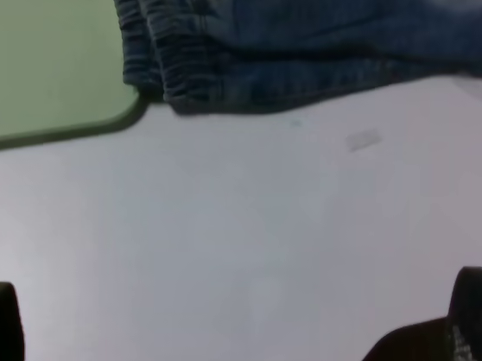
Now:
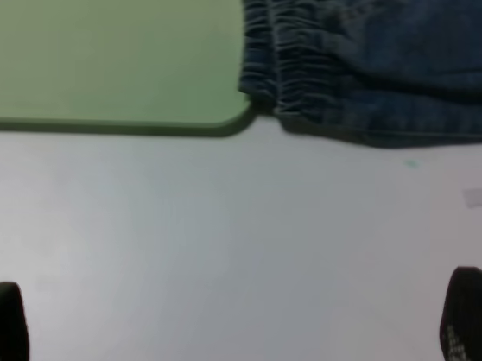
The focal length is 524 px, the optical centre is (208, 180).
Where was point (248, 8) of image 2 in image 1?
[120, 2]
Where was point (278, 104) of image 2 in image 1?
[165, 91]
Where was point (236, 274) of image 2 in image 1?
[155, 256]
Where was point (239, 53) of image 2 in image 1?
[120, 47]
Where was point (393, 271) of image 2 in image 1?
[295, 223]
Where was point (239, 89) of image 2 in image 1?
[125, 82]
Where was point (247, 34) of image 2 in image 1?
[123, 28]
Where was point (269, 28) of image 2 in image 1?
[143, 20]
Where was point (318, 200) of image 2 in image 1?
[219, 173]
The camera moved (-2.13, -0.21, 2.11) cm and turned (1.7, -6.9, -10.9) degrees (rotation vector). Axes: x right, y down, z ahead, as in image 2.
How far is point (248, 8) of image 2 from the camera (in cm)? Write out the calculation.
Match in image 1: (120, 2)
Lens distortion: small
With the camera's turn undone = (120, 2) rotated by (-1.7, 6.9, 10.9) degrees = (217, 13)
Shift in x = 217 − 248 = -31 px
Pixels from centre = 217 − 208 = 9 px
Depth = (focal length × move right − pixels from centre × move ahead) / shift = (524 × (-2.13) − 9 × 2.11) / (-31) = (-1116.12 − 18.99) / (-31) = -1135.11 / (-31) = 36.6 cm
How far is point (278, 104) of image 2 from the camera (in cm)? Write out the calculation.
Match in image 1: (165, 91)
Lens distortion: small
With the camera's turn undone = (165, 91) rotated by (-1.7, 6.9, 10.9) degrees = (244, 106)
Shift in x = 244 − 278 = -34 px
Pixels from centre = 244 − 208 = 36 px
Depth = (focal length × move right − pixels from centre × move ahead) / shift = (524 × (-2.13) − 36 × 2.11) / (-34) = (-1116.12 − 75.96) / (-34) = -1192.08 / (-34) = 35.1 cm
